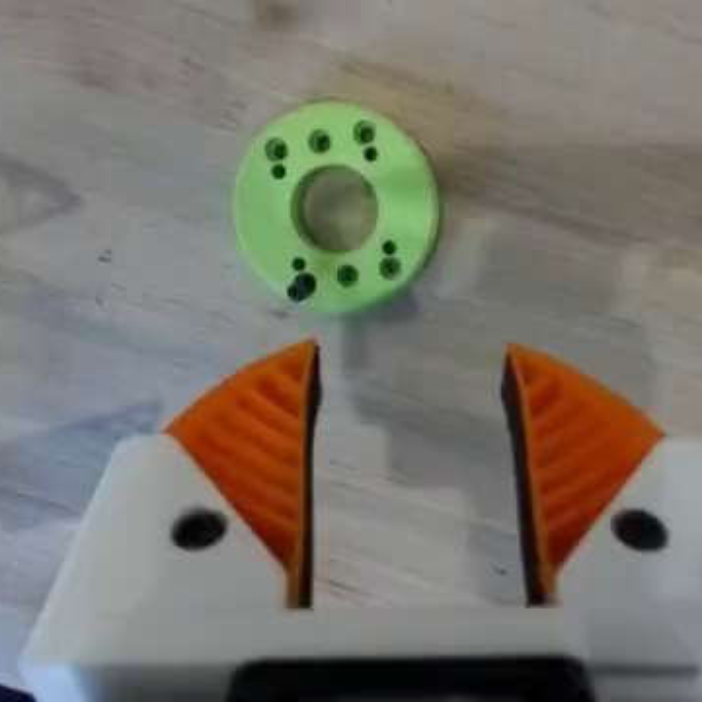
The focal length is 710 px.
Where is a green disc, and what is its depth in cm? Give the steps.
Position in the image: (328, 135)
Opposite edges: (336, 104), (336, 312)
Span in the image = 312 - 104 = 208 px
Physical span ≈ 8.8 cm
Depth = focal length * physical span / span in the image = 710 * 8.8 / 208 = 30.0 cm
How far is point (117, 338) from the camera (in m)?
0.34
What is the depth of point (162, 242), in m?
0.33
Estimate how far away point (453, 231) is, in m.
0.32
